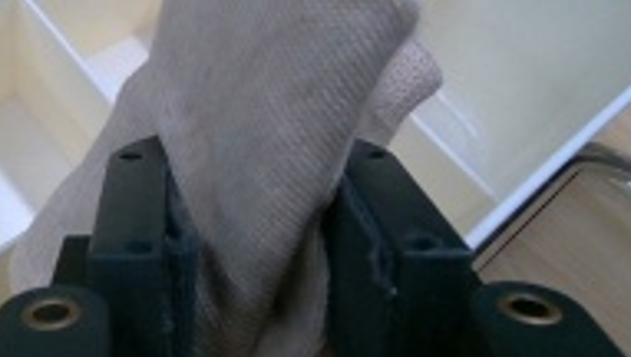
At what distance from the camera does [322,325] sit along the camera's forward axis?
0.094 meters

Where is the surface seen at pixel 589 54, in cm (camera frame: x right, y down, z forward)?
(7.7, -3.6, 22.1)

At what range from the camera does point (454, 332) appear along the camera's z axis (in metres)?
0.077

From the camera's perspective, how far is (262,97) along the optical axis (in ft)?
0.276

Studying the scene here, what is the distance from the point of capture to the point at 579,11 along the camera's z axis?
0.219 meters

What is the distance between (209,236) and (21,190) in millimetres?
125

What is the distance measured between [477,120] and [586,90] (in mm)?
43

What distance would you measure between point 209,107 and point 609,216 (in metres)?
0.211

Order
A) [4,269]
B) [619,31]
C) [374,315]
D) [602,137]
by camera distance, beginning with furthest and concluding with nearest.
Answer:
[602,137], [619,31], [4,269], [374,315]

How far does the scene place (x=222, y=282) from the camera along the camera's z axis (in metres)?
0.092

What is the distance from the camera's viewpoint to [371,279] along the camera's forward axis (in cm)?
7.9

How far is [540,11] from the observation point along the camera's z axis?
0.746 feet

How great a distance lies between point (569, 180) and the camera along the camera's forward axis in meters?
0.269

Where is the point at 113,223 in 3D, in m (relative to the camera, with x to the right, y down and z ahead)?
(-0.022, 0.005, 0.077)

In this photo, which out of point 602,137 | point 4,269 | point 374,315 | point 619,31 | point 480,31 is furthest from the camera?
point 602,137

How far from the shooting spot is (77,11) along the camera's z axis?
0.653 feet

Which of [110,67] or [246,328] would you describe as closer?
[246,328]

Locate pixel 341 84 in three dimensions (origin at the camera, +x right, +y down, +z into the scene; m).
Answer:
(0.003, -0.010, 0.080)

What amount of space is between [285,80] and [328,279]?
0.026 m
